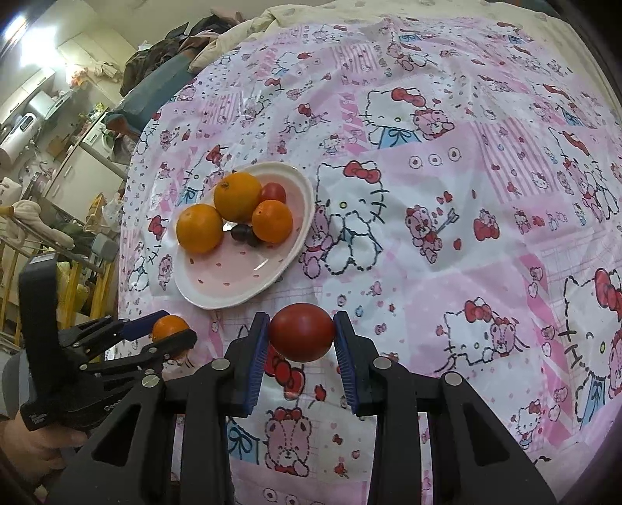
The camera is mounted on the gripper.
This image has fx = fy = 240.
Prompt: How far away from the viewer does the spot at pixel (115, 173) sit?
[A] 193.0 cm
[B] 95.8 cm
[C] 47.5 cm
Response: A

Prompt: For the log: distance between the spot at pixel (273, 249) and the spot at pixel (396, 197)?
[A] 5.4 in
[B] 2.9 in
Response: A

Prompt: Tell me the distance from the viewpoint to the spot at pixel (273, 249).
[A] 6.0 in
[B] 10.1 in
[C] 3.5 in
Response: B

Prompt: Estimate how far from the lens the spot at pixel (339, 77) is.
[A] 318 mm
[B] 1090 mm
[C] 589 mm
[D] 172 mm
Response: A

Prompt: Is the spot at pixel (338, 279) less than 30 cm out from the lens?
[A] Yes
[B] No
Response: A

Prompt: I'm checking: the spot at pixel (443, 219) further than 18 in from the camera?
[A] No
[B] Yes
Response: A

